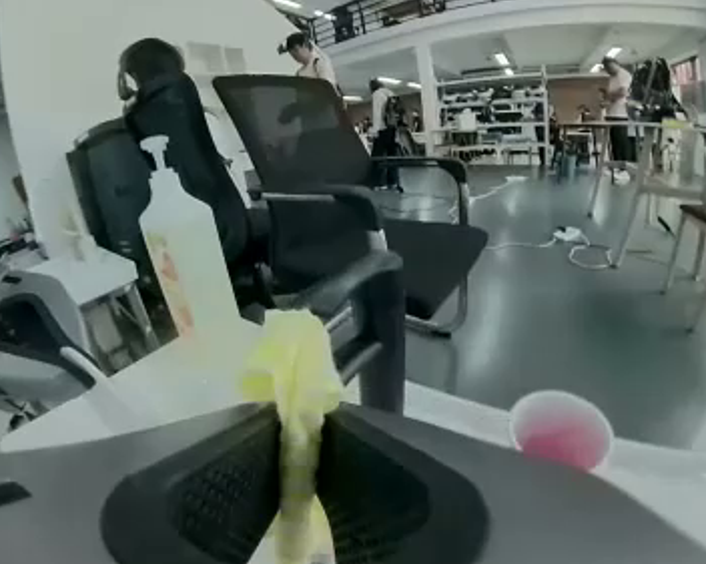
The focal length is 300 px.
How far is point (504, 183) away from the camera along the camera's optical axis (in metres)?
3.482

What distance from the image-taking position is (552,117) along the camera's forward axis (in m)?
4.301

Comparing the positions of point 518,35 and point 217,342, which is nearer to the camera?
point 217,342

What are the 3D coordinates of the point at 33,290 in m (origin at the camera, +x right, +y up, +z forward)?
(-0.216, -0.011, 0.140)

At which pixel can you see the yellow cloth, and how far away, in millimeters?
(291, 390), 93 millimeters

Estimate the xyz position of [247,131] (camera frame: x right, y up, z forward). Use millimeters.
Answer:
(-266, 389, 690)

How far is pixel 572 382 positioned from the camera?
86.3cm

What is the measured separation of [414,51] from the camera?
461.4 cm

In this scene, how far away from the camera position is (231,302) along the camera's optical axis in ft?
1.254

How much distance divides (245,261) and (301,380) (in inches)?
37.14

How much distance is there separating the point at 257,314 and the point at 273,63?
310.6cm

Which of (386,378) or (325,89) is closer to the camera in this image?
(386,378)

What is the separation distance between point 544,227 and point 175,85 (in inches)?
93.08

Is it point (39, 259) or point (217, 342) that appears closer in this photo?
point (217, 342)

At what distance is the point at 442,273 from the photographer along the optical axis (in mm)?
656

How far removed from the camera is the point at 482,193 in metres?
3.134

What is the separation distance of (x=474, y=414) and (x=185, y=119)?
919 mm

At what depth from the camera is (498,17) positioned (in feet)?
12.014
